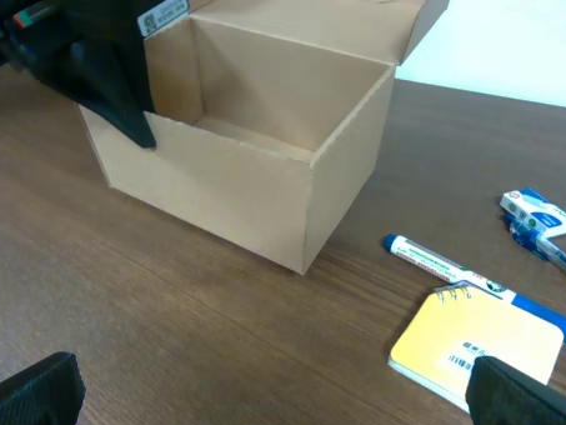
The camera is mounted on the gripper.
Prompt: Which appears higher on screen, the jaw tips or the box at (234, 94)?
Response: The box at (234, 94) is higher in the shot.

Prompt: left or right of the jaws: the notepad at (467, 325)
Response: I'd say right.

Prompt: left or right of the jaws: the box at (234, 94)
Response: I'd say left.

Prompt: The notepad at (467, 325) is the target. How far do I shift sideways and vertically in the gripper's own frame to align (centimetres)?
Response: Shift 12.2 centimetres to the right and 9.5 centimetres down.

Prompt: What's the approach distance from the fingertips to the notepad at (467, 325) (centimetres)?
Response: Close to 13.7 centimetres.

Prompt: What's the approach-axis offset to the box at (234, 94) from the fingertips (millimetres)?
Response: Around 355 millimetres to go.

